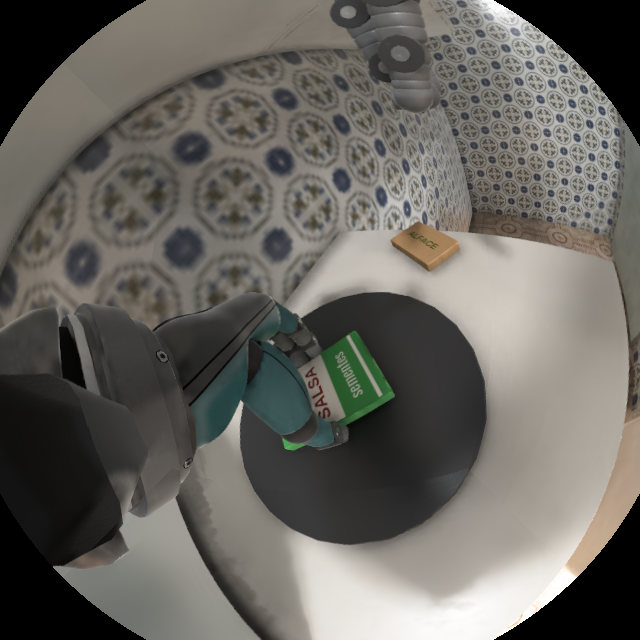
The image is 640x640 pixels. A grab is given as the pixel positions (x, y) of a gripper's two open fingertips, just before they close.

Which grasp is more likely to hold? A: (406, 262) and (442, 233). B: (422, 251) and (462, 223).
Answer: A

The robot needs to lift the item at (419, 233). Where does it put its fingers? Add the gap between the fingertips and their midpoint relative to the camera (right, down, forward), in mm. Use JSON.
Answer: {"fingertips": [[399, 261], [442, 230]], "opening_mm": 86, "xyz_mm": [145, -106, 276]}

